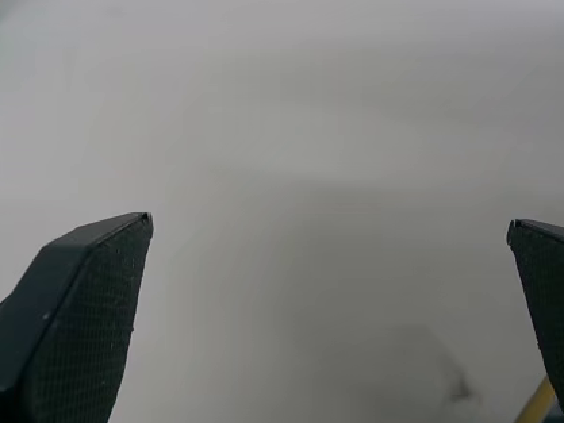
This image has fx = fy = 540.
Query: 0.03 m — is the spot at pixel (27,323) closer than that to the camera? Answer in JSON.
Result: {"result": false}
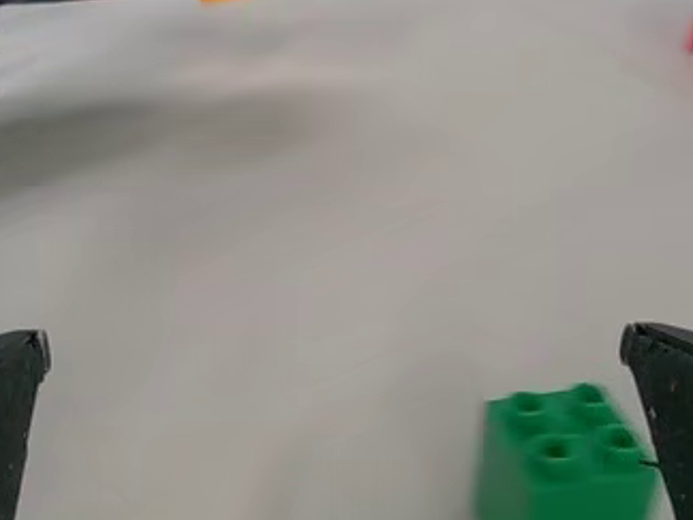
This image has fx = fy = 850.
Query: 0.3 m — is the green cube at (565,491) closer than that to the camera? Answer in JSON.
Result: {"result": true}
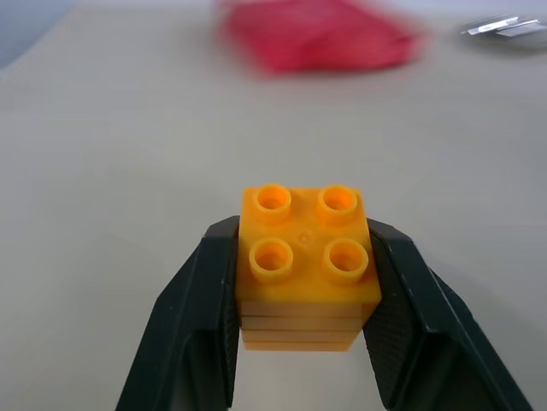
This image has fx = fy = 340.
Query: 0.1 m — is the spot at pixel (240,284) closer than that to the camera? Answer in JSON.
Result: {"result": true}
